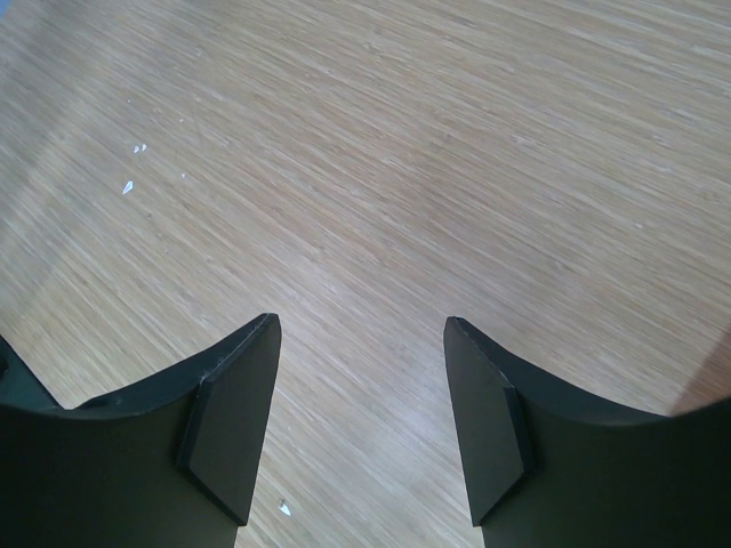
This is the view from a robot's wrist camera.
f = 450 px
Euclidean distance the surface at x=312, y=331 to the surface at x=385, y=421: 0.093 m
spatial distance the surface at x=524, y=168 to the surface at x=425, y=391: 0.181 m
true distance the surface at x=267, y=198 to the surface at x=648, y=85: 0.308 m
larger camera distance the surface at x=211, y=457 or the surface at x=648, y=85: The surface at x=648, y=85
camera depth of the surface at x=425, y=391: 0.333 m
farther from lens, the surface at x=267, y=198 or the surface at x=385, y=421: The surface at x=267, y=198
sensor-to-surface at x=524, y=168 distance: 0.331 m
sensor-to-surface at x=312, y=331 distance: 0.370 m
